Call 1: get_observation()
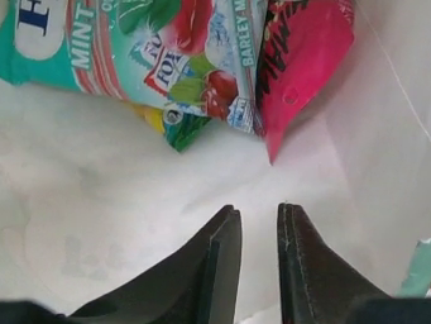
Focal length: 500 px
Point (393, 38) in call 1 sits 18.8 centimetres from the camera.
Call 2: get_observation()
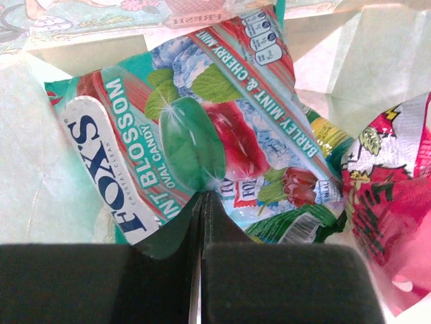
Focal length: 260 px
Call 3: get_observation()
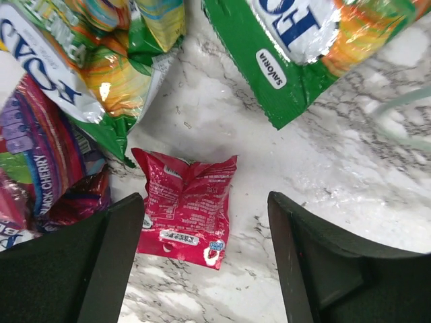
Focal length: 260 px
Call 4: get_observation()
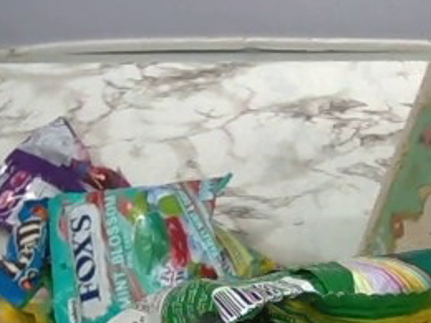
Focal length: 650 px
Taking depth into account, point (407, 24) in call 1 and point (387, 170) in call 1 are 5.7 centimetres apart.
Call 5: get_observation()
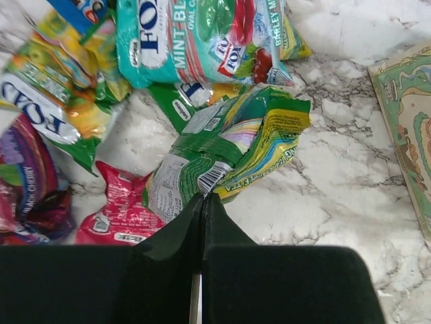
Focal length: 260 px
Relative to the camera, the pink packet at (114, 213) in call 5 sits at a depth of 25.0 centimetres.
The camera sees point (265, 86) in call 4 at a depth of 73.9 centimetres.
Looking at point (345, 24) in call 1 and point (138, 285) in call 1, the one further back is point (345, 24) in call 1.
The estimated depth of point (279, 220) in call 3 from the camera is 12.7 centimetres.
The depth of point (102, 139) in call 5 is 23.3 centimetres.
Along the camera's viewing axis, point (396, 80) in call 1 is 18.6 centimetres out.
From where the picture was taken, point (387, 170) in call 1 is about 18.9 centimetres away.
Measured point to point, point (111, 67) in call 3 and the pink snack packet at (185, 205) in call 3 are 9.8 centimetres apart.
